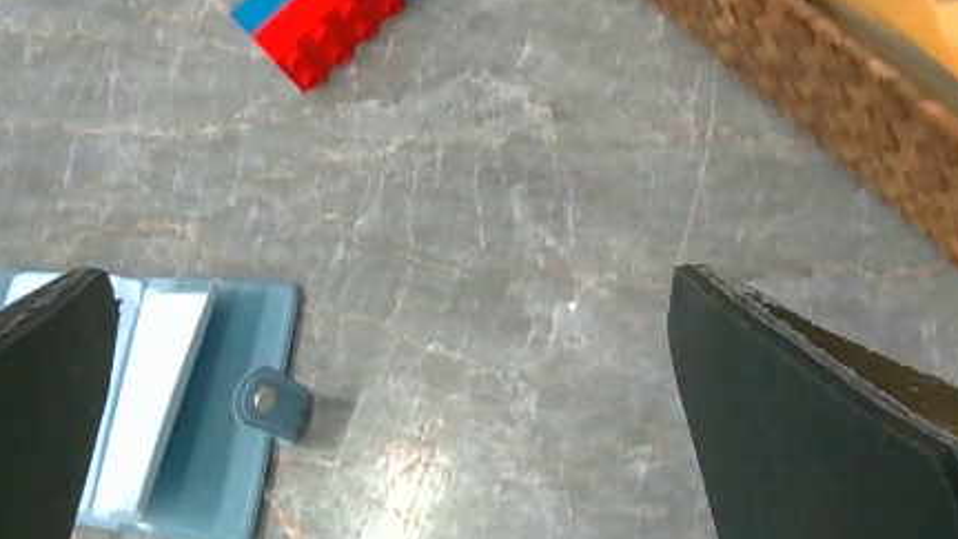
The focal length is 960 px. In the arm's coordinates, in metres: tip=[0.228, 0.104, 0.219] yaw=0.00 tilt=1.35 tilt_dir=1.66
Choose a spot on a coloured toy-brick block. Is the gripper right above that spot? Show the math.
Coloured toy-brick block: at (329, 21)
Going straight down, the gripper lands at: (604, 474)
Gap right in the image: about -0.096 m
Gap up in the image: about 0.187 m
Image right, in the arm's axes = (cos(yaw), sin(yaw)) = (cos(0.00), sin(0.00)) = (1.000, 0.000)
Image up, in the arm's axes = (-sin(yaw), cos(yaw)) = (0.000, 1.000)
Move = gap right * image right + gap up * image up = -0.096 * (1.000, 0.000) + 0.187 * (0.000, 1.000) = (-0.096, 0.187) m
Target = tip + move = (0.228, 0.104) + (-0.096, 0.187) = (0.132, 0.291) m
Distance to move = sqrt((-0.096)^2 + 0.187^2) = 0.210 m
Lined up (within 0.02 m)? 0.210 >= 0.02, so no
